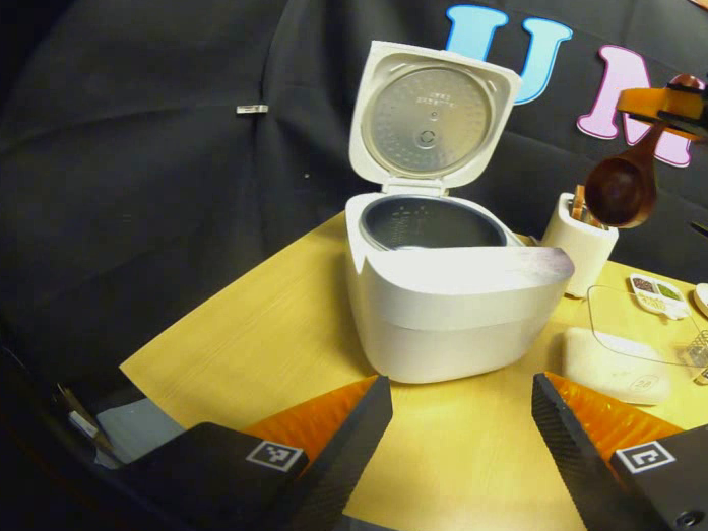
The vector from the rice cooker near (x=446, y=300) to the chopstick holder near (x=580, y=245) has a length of 37 centimetres.
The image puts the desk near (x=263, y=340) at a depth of 43 centimetres.
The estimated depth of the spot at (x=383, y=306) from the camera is 29 centimetres.
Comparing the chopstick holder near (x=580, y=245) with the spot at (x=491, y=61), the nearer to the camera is the chopstick holder near (x=580, y=245).
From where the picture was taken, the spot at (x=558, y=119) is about 60 centimetres away.
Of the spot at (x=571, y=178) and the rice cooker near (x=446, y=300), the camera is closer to the rice cooker near (x=446, y=300).
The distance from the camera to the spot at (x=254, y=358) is 40 centimetres.
